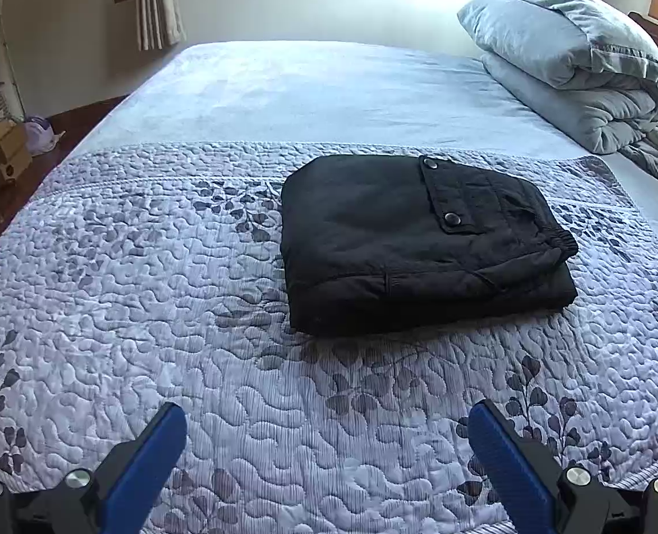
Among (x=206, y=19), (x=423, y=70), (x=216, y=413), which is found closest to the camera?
(x=216, y=413)

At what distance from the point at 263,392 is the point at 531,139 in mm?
881

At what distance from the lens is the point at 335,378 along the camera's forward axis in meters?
0.321

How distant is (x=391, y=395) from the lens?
31.2 cm

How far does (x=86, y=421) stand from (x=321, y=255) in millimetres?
287

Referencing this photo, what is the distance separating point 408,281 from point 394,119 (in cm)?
60.8

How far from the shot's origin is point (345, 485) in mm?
249

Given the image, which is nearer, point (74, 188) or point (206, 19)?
point (74, 188)

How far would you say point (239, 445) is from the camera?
0.873 feet

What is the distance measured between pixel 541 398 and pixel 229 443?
315mm

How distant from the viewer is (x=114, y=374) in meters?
0.301

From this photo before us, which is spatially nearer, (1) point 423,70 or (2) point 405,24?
(1) point 423,70

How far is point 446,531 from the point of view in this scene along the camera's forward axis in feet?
0.738

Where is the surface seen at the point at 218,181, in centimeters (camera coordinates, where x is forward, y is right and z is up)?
(55.0, -18.1, 14.4)

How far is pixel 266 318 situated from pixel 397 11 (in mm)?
1987

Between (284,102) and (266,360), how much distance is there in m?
0.719

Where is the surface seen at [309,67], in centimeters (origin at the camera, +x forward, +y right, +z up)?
(102.9, -6.1, 66.1)

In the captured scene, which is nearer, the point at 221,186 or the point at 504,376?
the point at 504,376

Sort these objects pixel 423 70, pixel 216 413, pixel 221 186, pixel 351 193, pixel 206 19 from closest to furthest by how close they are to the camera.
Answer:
pixel 216 413 < pixel 351 193 < pixel 221 186 < pixel 423 70 < pixel 206 19

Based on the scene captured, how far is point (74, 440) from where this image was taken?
0.243m

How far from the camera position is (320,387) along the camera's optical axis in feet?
1.026

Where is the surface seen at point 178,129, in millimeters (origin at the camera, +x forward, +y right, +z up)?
(713, -342, 323)

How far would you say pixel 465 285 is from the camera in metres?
0.316
